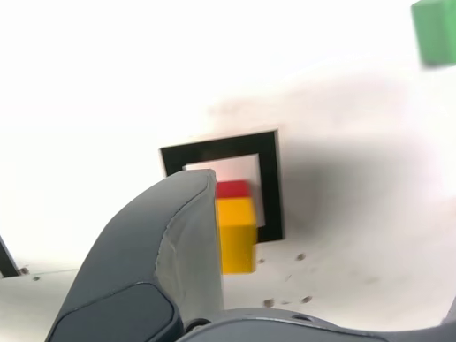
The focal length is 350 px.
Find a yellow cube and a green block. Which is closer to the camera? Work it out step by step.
Yellow cube: at (236, 212), depth: about 24.6 cm
Green block: at (454, 22), depth: about 20.8 cm
Depths: 20.8 < 24.6
Closer: green block
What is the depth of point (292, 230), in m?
0.320
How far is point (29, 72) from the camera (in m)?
0.259
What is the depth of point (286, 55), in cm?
25.2
